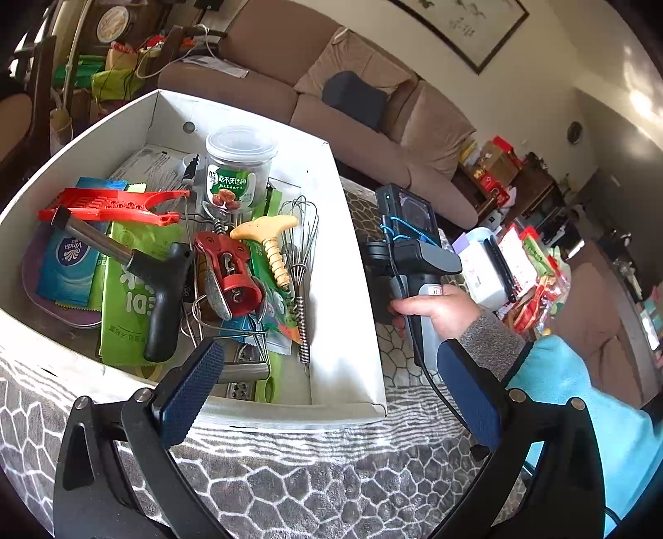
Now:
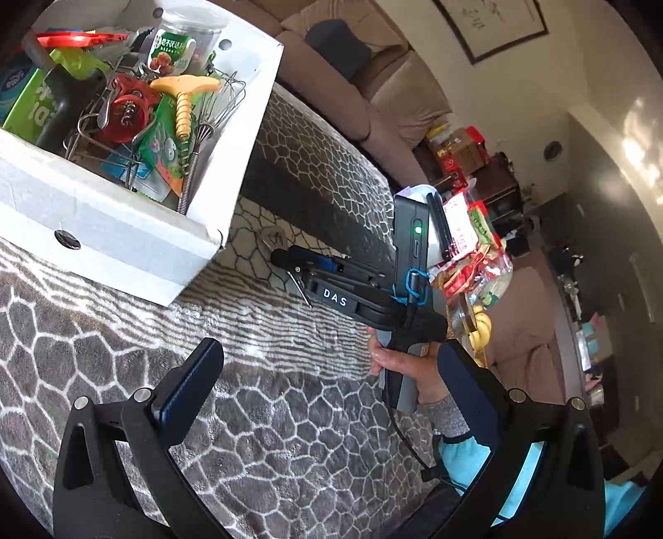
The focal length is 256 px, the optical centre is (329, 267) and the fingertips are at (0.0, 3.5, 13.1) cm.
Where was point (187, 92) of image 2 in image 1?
[272, 238]
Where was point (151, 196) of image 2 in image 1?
[279, 352]
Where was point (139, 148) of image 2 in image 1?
[259, 319]
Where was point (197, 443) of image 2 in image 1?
[350, 517]
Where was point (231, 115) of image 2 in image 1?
[314, 243]
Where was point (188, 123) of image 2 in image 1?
[285, 271]
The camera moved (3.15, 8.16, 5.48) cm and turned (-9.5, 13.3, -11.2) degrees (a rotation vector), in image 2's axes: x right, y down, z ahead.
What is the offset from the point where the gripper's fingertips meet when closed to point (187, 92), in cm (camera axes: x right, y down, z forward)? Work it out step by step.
Match in image 1: (272, 238)
Lens distortion: too large to triangulate
Depth by eye ≈ 17.6 cm
Right of the camera ≈ -13.8 cm
Down from the camera ≈ -16.9 cm
Offset = (right, down, depth) − fingertips = (-13.8, -16.9, 17.6) − (0.0, 3.5, 13.1) = (-13.8, -20.4, 4.5) cm
Between the fingers? no
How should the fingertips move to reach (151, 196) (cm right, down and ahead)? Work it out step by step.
Match in image 1: (279, 352)
Lens distortion: too large to triangulate
Depth by eye ≈ 16.0 cm
Right of the camera ≈ -14.0 cm
Down from the camera ≈ -5.5 cm
Offset = (right, down, depth) − fingertips = (-14.0, -5.5, 16.0) − (0.0, 3.5, 13.1) = (-14.0, -9.0, 2.9) cm
Between the fingers? no
